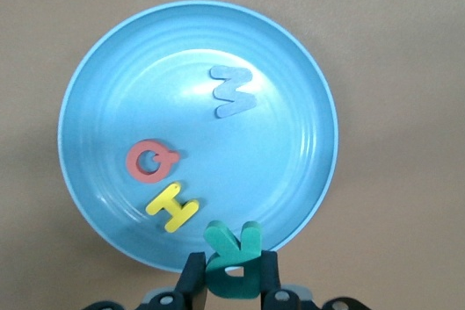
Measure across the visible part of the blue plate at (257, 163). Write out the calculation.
Actual size ≈ 19.4 cm
Opposite edges: (61, 162), (332, 102)
Size in the image = √((332 - 61)² + (162 - 102)²) = 278 px
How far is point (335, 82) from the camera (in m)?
0.275
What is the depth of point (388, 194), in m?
0.298
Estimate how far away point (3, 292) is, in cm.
25.8
